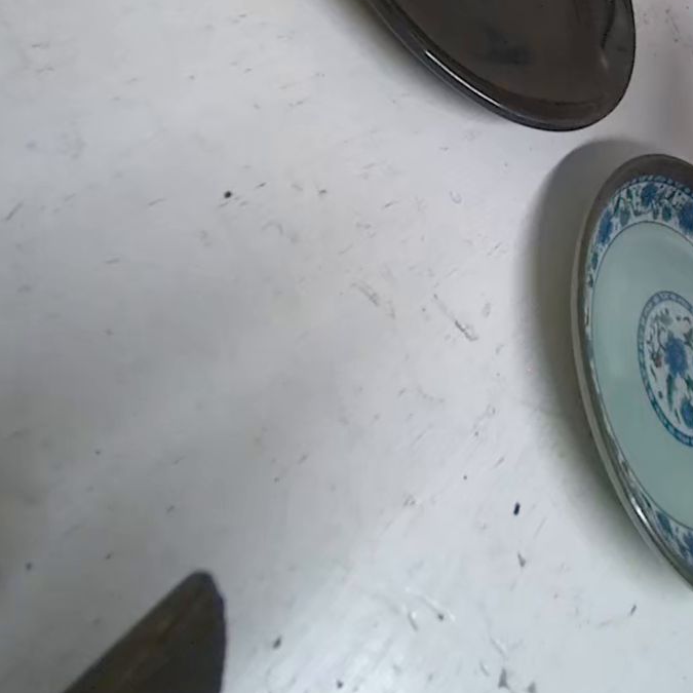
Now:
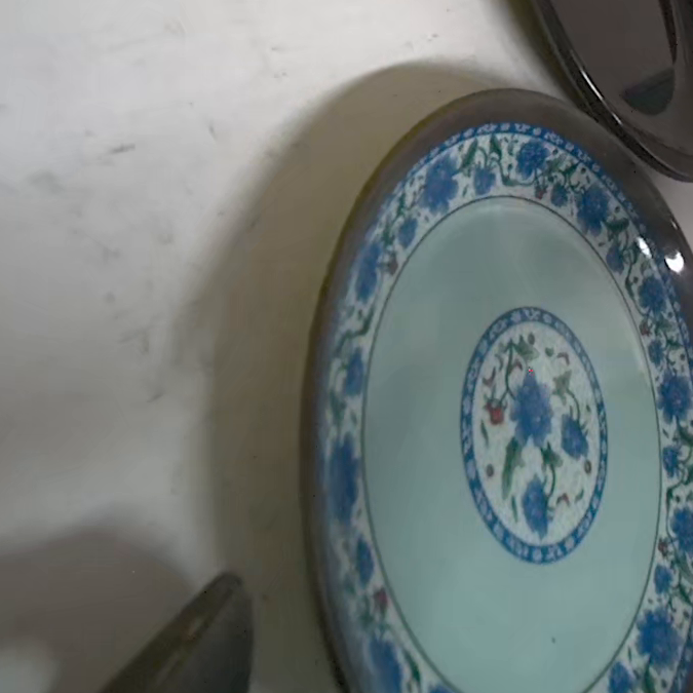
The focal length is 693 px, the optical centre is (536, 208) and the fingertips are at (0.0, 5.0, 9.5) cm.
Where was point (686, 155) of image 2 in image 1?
[563, 103]
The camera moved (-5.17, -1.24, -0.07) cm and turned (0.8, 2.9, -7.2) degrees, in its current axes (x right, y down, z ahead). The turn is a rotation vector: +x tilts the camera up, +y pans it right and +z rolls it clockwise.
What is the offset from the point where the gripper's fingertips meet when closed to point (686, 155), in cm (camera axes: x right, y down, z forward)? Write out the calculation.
Same point in image 1: (563, 103)
Lens distortion: small
Corrected for the turn = (563, 103) rotated by (-0.8, -2.9, 7.2) degrees = (540, 115)
Disparity in x = 540 - 686 = -146 px
Pixels from centre = 540 - 536 = 4 px
Depth = (focal length * move right - pixels from centre * move ahead) / disparity = (693 * (-5.17) - 4 * (-0.07)) / (-146) = (-3582.81 - (-0.28)) / (-146) = -3582.53 / (-146) = 24.5 cm
Right of the camera ≈ 5.3 cm
Down from the camera ≈ -1.7 cm
From the fingertips = (right, down, depth) - fingertips = (5.3, -1.7, 24.5) - (0.0, 5.0, 9.5) = (5.3, -6.7, 15.0) cm
Would closing now pinch that exact spot? no
